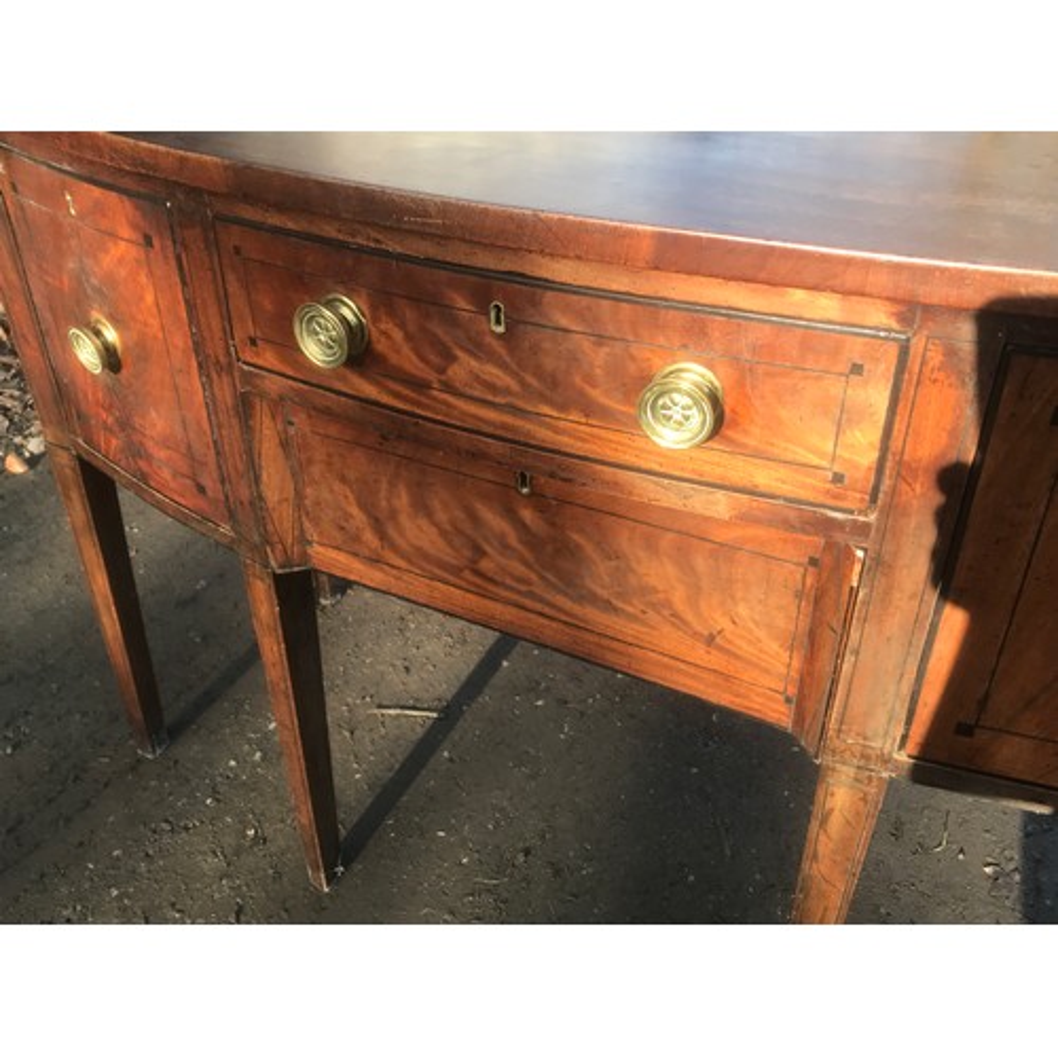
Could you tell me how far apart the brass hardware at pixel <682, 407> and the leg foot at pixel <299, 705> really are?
About 2.1 feet.
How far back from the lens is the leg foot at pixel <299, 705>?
Close to 5.2 feet.
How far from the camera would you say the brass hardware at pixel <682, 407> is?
It's about 3.6 feet away.
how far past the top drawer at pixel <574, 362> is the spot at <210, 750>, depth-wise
2.7 feet, approximately.
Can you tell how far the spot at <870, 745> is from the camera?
That's 3.9 feet.
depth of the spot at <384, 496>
Looks like 4.4 feet.
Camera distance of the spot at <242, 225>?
4.1 feet from the camera.
